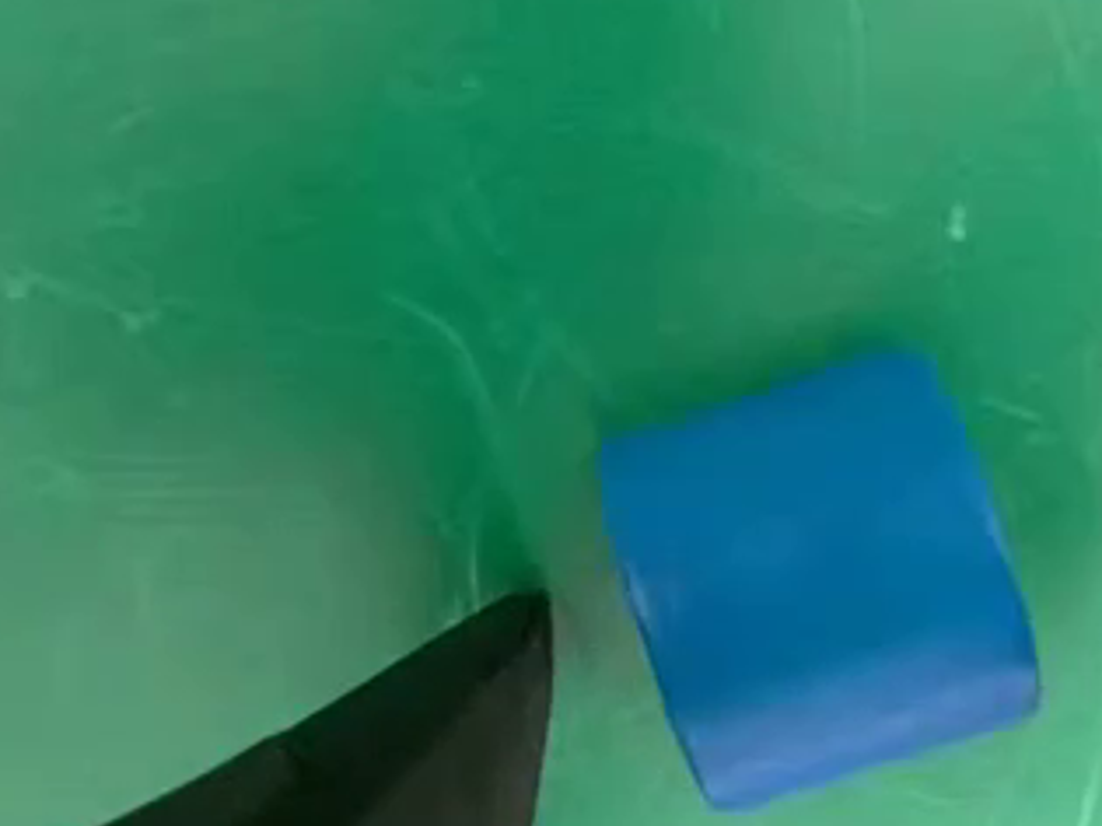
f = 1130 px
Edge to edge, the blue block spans 3.0 centimetres.
